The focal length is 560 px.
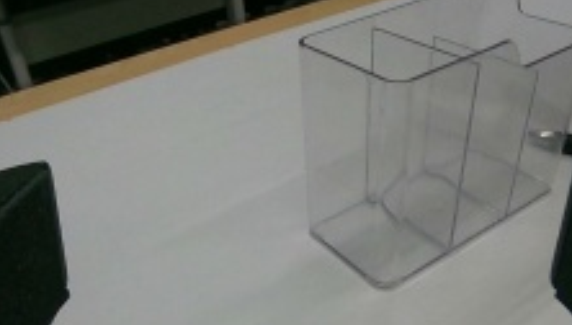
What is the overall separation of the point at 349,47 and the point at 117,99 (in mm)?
252

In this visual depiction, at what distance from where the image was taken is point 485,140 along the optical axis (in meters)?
0.245

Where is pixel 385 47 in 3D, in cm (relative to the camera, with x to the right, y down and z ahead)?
(4.4, -5.1, 25.8)

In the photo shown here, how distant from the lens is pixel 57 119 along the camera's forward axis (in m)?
0.427

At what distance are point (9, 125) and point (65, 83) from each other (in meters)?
0.114

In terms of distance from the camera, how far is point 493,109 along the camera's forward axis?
238 millimetres

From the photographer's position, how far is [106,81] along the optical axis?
52.2cm

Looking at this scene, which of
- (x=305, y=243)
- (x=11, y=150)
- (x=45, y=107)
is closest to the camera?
(x=305, y=243)

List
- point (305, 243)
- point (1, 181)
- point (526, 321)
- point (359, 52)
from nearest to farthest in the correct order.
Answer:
1. point (1, 181)
2. point (526, 321)
3. point (359, 52)
4. point (305, 243)

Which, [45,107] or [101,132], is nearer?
[101,132]

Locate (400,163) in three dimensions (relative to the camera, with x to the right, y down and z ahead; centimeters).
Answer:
(4.5, 0.1, 22.1)

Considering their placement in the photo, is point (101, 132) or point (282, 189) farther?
point (101, 132)

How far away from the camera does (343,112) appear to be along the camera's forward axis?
0.754ft

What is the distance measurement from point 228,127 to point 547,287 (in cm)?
23.0

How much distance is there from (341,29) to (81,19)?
164.3 cm

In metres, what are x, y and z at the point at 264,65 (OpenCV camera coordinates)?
(-0.019, -0.081, 0.485)

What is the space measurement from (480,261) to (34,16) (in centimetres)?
168.4

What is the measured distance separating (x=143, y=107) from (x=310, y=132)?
0.715 feet

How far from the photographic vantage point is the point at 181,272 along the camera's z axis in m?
0.274

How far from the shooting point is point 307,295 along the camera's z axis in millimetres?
255

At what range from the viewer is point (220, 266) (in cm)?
27.6

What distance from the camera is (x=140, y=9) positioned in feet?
5.926

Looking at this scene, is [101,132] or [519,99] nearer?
[519,99]
